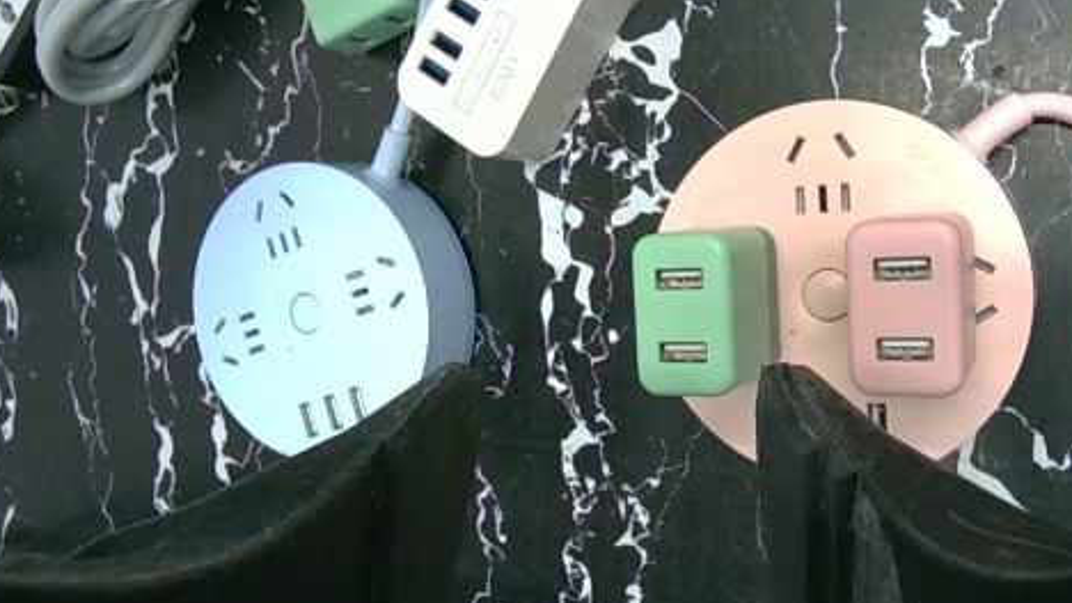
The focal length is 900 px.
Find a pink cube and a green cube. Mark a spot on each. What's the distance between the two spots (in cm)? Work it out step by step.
Pink cube: pixel (921, 301), depth ≈ 19.8 cm
Green cube: pixel (704, 312), depth ≈ 21.7 cm
Gap across the image ≈ 4.7 cm
Depth gap = 21.7 − 19.8 = 1.9 cm
Total distance = √(gap across the image² + depth gap²) = √(4.7² + 1.9²) = 5.1 cm
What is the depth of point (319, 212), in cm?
31.4
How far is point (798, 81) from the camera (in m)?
0.279
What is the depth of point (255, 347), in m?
0.330
